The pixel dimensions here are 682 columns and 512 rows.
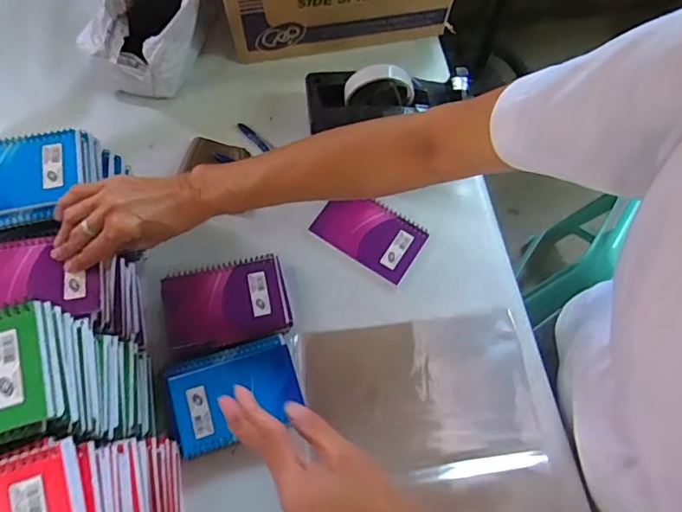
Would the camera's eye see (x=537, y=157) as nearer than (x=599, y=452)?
Yes

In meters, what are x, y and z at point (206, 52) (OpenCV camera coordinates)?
(-0.194, -0.294, 0.725)

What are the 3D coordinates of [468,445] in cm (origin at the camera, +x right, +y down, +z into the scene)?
(14.1, 21.0, 55.5)

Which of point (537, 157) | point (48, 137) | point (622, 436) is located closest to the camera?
point (537, 157)

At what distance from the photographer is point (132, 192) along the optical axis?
438mm

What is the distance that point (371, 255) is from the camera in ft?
2.027

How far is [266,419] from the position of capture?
368 millimetres

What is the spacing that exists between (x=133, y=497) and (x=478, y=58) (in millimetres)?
2023

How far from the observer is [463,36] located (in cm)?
190.1

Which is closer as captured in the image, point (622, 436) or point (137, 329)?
point (622, 436)

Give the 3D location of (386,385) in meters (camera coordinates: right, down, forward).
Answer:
(0.052, 0.148, 0.576)

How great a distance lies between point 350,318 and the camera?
593mm

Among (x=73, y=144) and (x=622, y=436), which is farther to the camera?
(x=73, y=144)

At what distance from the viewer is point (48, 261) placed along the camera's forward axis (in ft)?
1.558

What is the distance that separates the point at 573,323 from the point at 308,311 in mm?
300

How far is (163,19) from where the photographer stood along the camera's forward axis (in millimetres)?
622

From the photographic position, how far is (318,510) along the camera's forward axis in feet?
1.117

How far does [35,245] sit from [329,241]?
1.024 feet

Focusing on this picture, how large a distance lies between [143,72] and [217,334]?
0.340 m

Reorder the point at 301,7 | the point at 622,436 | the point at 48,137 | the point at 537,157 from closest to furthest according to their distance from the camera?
the point at 537,157
the point at 622,436
the point at 48,137
the point at 301,7

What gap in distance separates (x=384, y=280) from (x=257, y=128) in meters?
0.271

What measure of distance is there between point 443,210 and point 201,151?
316 millimetres

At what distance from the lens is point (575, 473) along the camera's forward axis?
54.4cm
